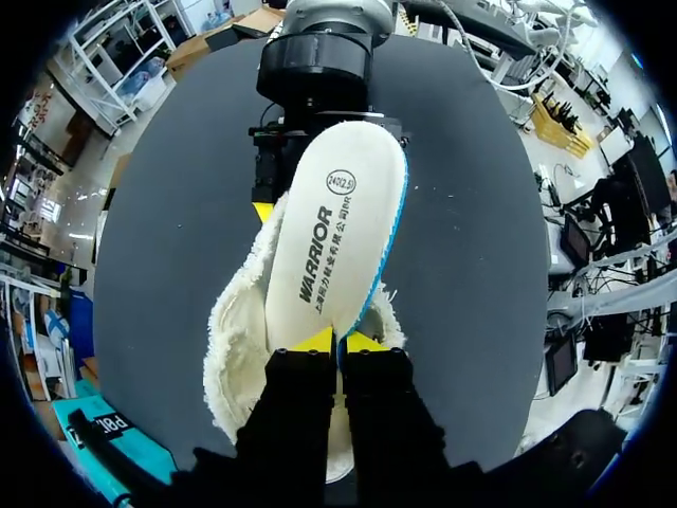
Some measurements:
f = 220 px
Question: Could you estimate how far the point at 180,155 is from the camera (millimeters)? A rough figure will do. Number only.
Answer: 240

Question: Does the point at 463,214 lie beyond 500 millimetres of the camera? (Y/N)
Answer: N.

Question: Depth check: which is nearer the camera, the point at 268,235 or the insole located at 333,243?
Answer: insole located at 333,243

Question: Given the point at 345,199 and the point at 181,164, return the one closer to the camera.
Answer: point at 345,199

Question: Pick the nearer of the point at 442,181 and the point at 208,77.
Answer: point at 442,181

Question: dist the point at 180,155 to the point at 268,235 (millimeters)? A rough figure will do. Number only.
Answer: 244

